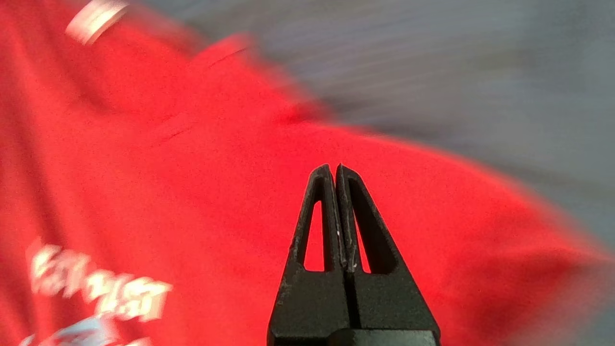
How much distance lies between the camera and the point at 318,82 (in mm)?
218

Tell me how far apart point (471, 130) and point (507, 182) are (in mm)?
40

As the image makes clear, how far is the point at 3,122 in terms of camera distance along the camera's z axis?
0.250m

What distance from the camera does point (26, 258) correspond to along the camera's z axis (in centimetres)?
24.4

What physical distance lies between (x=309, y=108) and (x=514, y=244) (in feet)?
0.507

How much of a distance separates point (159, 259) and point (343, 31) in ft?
0.692

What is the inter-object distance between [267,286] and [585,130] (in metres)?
0.230

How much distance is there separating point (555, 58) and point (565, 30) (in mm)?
19

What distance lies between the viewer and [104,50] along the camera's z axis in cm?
24.0

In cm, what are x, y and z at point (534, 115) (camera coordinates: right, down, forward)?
(14.7, -3.9, 20.0)

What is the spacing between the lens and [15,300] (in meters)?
0.247

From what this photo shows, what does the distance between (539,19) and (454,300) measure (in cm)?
19.2

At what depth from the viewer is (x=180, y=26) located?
23.6cm

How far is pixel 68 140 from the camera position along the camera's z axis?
24.0 centimetres

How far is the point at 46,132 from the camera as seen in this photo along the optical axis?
0.246 m

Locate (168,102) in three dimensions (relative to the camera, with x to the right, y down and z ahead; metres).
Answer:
(-0.104, -0.053, 0.228)

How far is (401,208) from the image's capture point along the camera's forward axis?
0.639 feet

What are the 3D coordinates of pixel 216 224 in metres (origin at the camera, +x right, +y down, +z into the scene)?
(-0.065, 0.035, 0.218)
